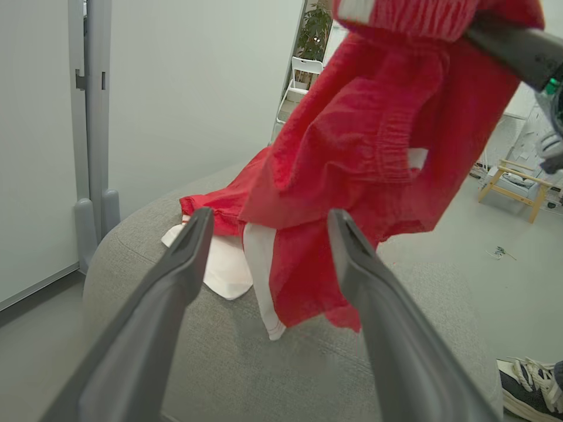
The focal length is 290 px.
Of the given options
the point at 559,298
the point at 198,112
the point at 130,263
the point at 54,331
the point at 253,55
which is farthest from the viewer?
the point at 559,298

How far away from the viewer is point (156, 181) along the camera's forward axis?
806 millimetres

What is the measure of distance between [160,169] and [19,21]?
46.2 cm

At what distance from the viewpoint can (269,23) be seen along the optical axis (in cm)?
106.2

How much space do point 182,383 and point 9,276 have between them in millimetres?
428

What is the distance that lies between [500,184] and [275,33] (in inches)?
89.96

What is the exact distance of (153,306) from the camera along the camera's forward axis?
66 millimetres

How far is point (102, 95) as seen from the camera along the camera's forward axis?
21.57 inches

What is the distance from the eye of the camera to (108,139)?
598 mm

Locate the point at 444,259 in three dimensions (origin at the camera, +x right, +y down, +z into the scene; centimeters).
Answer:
(27.0, 7.9, 48.7)

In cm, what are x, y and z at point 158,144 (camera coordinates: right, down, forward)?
(-33.6, -18.3, 75.3)

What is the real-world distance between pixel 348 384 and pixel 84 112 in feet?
2.072

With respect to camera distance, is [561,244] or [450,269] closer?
[450,269]

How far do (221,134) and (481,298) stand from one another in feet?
4.342

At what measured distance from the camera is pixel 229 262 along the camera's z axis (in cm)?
35.3

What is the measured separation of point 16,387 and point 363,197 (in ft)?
2.140

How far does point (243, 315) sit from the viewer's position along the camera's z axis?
0.321 m

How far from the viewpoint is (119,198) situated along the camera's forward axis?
0.693m

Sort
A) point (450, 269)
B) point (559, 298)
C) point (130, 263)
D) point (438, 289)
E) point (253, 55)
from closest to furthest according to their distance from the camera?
1. point (130, 263)
2. point (438, 289)
3. point (450, 269)
4. point (253, 55)
5. point (559, 298)

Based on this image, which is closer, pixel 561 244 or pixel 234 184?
pixel 234 184

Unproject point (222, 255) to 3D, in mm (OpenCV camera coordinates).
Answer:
(-74, 56, 360)

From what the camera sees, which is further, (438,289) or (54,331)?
(54,331)

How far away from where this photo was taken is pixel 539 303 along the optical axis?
1355mm
